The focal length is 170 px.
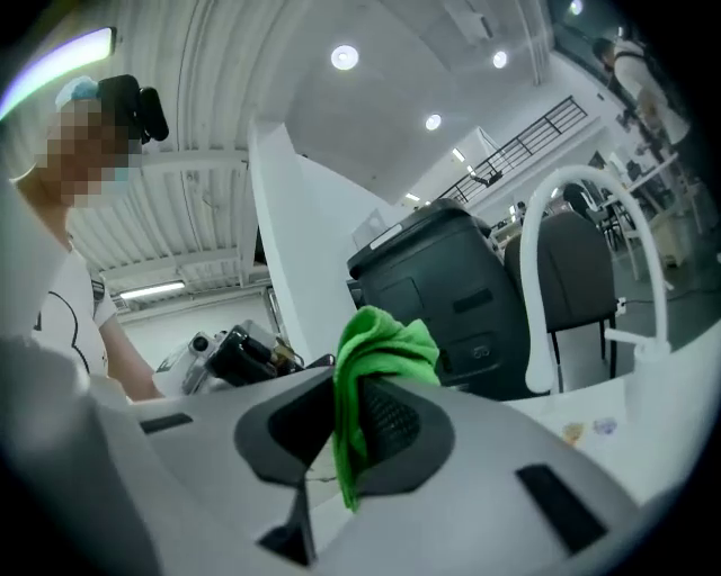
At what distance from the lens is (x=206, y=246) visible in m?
2.106

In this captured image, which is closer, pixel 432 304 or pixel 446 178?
pixel 432 304

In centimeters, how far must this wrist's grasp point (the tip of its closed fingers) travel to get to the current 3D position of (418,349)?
5.1

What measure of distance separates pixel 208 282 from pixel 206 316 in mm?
709

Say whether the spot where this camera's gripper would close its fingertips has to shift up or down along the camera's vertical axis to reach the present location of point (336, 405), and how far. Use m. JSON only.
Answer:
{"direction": "down", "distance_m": 0.020}

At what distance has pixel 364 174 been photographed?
179.12 inches

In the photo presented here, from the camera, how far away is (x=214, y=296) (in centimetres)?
300.1

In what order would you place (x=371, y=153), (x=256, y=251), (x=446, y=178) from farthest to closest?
(x=446, y=178) > (x=371, y=153) > (x=256, y=251)

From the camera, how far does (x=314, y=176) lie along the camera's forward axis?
232.7cm

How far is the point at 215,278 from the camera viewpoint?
9.651 feet

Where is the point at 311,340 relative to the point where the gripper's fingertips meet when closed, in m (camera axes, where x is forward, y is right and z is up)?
(0.421, -0.123, -0.119)

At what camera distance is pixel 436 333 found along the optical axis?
51.2 centimetres

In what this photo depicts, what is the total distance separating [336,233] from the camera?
6.897 feet

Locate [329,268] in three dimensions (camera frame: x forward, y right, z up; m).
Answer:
(0.676, -0.090, 0.076)

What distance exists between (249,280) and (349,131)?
4.158 meters

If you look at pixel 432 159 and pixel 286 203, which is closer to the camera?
pixel 286 203

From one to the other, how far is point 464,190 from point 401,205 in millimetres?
2175

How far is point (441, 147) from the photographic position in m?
3.944

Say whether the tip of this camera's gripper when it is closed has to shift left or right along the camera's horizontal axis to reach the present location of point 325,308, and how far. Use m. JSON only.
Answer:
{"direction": "left", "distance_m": 0.089}

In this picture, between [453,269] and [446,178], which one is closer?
[453,269]

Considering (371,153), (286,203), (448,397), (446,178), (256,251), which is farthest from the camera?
(446,178)

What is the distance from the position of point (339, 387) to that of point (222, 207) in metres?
2.454

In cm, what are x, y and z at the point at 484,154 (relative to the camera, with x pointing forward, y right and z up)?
(349.9, 394.8, 394.0)

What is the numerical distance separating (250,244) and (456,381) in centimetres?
271.8

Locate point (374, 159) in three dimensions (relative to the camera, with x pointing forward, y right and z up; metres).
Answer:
(4.116, 0.641, 3.621)

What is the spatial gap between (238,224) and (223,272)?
1636mm

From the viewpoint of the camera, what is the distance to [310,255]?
2.130 ft
